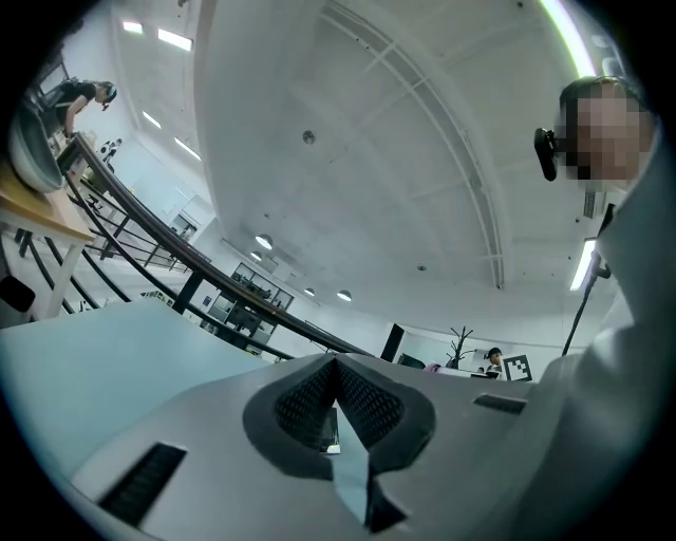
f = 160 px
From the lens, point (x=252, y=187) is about 3.72 metres away.
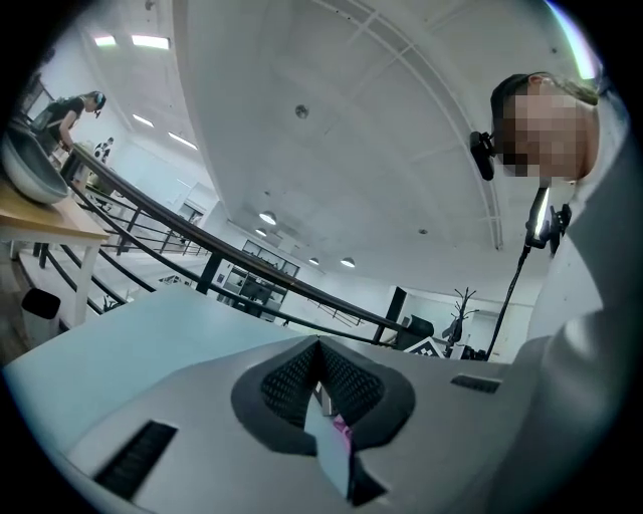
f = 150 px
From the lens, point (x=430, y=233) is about 3.40 metres away.
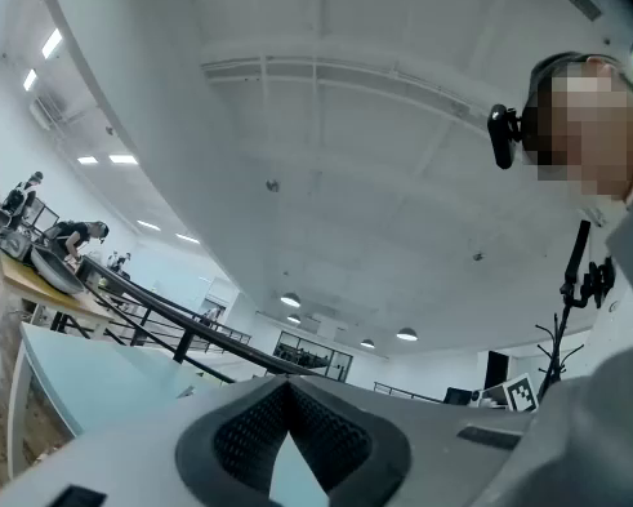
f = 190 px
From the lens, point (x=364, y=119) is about 2.19 metres away.
